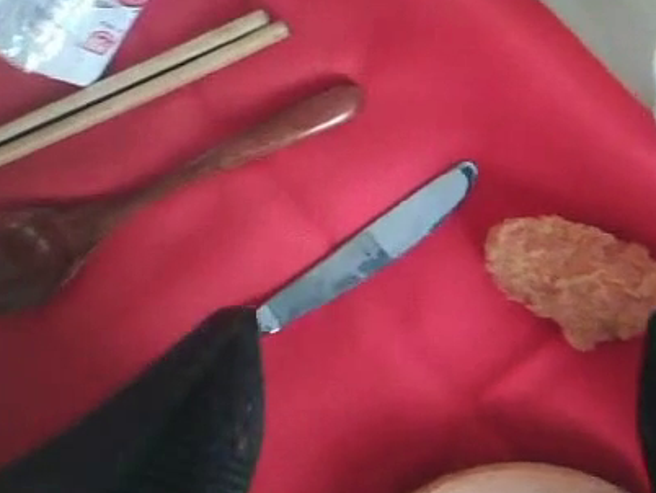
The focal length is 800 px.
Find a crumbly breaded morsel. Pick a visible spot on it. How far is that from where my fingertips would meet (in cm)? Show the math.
Where the fingertips would meet: pixel (458, 368), depth ≈ 12.0 cm
Crumbly breaded morsel: pixel (585, 279), depth ≈ 27.7 cm
Forward = object depth - fingertip depth = 27.7 - 12.0 = 15.7 cm
Right of the fingertips ≈ 4.5 cm
Down from the fingertips ≈ 1.4 cm
Total distance = √(forward² + right² + down²) = √(15.7² + 4.5² + 1.4²) = 16.4 cm
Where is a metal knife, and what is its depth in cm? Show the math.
Position in the image: (395, 232)
Opposite edges: (357, 234), (382, 267)
Apparent size = √((382 - 357)² + (267 - 234)²) = 41 px
Real size ≈ 1.6 cm
Depth = focal length × real size / apparent size = 800 × 1.6 / 41 = 31.2 cm
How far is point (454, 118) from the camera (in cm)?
31.3
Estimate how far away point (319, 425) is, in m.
0.307
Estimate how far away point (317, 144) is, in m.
0.319
